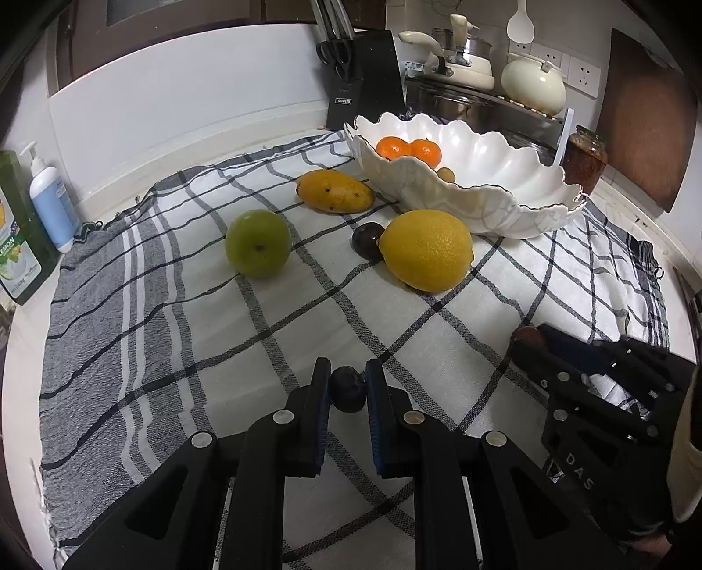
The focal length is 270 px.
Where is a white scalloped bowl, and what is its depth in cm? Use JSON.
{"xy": [483, 206], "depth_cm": 17.2}
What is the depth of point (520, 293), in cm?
18.8
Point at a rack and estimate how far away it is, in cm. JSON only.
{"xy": [455, 87], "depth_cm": 41.9}
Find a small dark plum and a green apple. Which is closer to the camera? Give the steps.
Small dark plum: at (348, 396), depth ≈ 11.0 cm
Green apple: at (258, 244), depth ≈ 16.8 cm
Comparison: 11.0 < 16.8
Closer to the camera: small dark plum
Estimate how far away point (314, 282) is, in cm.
19.0
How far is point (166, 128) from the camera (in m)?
0.303
